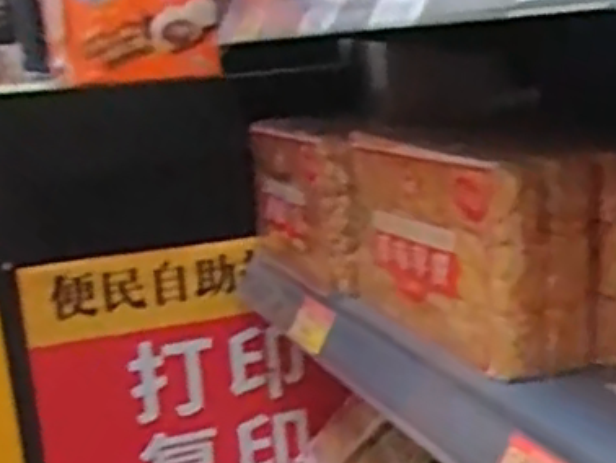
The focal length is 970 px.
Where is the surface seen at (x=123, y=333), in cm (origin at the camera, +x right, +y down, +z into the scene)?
(-19.6, 10.8, 102.7)

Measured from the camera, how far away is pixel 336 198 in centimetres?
78.8

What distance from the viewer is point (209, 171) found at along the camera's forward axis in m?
0.995

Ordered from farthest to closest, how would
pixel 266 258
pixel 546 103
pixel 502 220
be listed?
pixel 546 103 > pixel 266 258 > pixel 502 220

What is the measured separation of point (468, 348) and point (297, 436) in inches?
20.14

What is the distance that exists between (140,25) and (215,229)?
0.702 ft

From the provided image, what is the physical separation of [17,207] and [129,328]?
16.9cm

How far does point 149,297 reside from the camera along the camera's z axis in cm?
101.6

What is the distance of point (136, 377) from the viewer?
1.013 meters

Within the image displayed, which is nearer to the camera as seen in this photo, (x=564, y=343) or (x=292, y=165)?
(x=564, y=343)

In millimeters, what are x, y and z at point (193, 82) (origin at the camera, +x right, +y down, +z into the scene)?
(-113, -146, 965)

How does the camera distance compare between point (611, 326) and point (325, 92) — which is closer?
point (611, 326)

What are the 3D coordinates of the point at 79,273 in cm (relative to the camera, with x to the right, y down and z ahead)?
(-23.3, 4.3, 99.0)

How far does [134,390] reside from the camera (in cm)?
101.2

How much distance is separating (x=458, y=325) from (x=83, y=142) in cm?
51.6

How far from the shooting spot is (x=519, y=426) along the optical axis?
51.9 centimetres

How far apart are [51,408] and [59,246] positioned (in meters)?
0.171

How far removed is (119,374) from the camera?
100.4 cm

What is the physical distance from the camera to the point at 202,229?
39.86 inches

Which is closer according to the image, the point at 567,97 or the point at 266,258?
the point at 266,258

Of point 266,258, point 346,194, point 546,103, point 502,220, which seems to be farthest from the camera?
point 546,103

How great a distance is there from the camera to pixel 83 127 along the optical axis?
0.988m

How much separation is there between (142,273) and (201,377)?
0.131 metres
